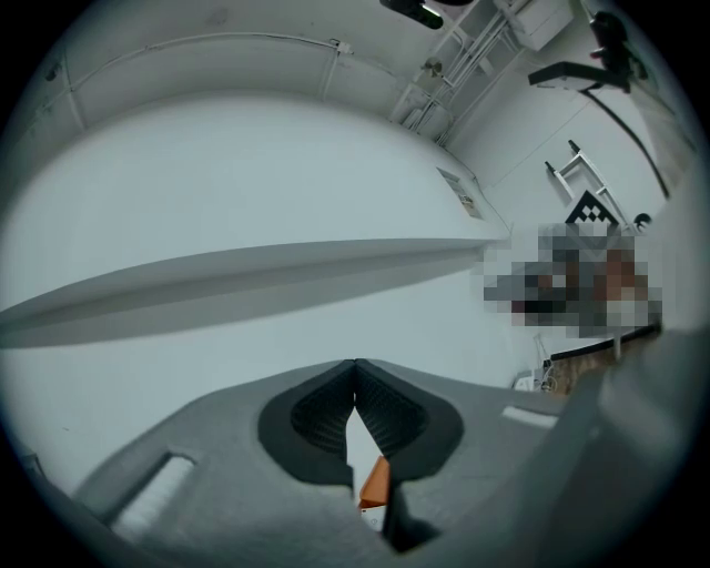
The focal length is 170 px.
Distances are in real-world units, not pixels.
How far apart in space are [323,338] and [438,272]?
70.7 centimetres

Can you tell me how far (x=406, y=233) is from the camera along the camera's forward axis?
2.020 feet

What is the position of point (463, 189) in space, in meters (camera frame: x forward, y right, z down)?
(1.401, 1.083, -0.942)

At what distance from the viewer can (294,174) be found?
507 millimetres

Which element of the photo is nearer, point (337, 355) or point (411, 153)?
point (337, 355)

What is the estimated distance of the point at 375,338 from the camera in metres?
0.585

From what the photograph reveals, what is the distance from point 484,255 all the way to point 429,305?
0.905 m

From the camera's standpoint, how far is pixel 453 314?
80.9 centimetres

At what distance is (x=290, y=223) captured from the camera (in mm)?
430

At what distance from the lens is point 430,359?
0.653 metres

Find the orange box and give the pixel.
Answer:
[376,479]

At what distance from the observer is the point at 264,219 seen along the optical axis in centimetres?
40.5

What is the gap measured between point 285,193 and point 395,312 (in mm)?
583

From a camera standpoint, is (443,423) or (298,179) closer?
(443,423)

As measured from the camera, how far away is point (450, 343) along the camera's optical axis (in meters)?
0.736

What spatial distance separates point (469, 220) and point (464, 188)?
0.740 metres

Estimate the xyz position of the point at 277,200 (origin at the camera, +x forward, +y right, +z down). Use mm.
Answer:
(443, -233, -243)

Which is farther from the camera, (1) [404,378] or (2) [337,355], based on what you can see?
(2) [337,355]
